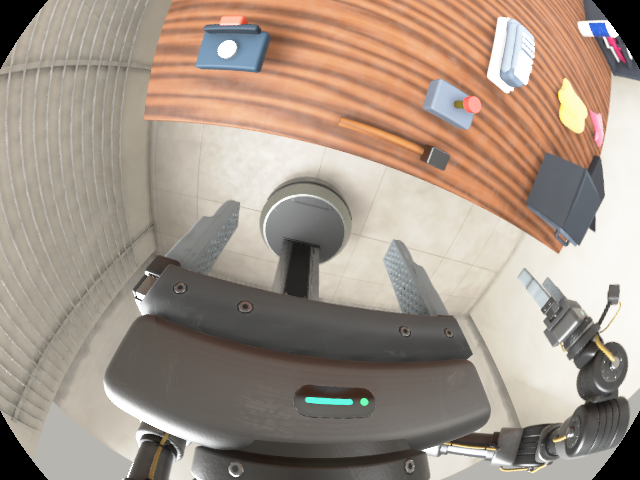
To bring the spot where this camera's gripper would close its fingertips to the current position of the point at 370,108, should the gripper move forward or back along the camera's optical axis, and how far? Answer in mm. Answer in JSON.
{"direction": "forward", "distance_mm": 336}

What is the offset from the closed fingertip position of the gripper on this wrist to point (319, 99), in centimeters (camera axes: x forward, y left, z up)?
(32.7, -0.1, 35.4)

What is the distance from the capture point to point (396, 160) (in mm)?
561

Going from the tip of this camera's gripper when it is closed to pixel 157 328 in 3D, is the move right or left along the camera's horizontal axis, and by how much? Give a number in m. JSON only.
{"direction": "left", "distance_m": 0.037}

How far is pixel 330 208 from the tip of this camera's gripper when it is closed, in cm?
102.4

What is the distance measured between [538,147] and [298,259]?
1.239m

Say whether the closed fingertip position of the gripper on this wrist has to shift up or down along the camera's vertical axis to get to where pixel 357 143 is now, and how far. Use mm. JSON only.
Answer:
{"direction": "up", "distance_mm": 253}

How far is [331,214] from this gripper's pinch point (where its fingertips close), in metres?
1.038

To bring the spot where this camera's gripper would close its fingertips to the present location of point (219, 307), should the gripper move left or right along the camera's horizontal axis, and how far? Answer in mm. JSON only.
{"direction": "left", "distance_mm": 25}

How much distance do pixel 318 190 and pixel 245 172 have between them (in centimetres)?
52.1

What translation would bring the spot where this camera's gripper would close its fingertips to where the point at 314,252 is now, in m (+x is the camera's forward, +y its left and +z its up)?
(1.071, 0.028, -0.075)

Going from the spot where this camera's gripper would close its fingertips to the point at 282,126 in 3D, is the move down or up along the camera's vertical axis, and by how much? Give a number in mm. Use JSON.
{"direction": "up", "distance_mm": 293}

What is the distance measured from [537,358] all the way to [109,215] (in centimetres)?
337.8

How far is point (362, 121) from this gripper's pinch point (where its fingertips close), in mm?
483

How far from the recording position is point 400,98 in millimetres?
469

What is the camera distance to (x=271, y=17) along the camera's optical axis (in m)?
0.346

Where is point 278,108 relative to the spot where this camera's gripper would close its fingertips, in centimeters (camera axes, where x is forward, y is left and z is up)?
(33.7, 10.5, 33.6)

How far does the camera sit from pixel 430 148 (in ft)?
1.597

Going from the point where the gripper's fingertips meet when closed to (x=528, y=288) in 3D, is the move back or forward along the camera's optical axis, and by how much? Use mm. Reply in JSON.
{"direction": "forward", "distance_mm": 62}

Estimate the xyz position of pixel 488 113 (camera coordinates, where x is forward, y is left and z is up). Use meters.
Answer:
(0.458, -0.527, 0.396)
